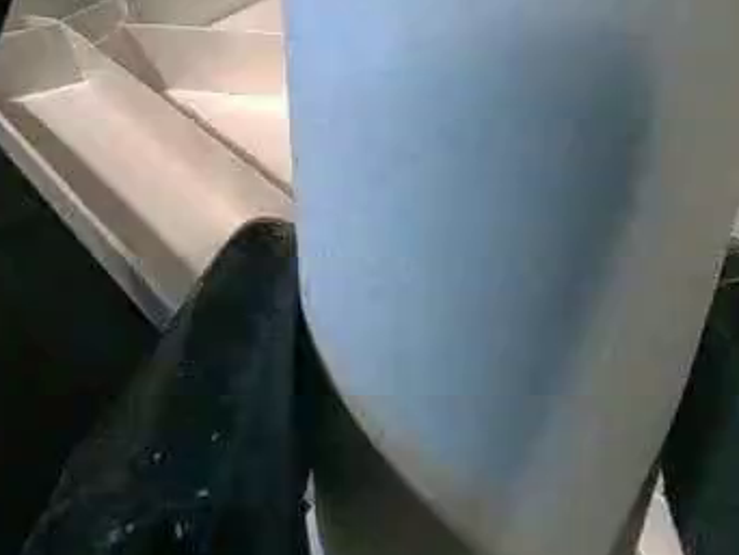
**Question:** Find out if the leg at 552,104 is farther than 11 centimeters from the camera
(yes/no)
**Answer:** no

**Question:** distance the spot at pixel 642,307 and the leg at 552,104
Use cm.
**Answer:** about 2.1 centimeters

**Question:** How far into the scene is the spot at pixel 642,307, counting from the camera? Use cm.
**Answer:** about 6.8 centimeters

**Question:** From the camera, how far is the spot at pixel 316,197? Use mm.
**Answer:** about 72 millimeters

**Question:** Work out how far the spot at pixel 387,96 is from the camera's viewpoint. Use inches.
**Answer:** about 2.4 inches

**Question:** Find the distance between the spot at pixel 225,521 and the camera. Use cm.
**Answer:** about 6.6 centimeters

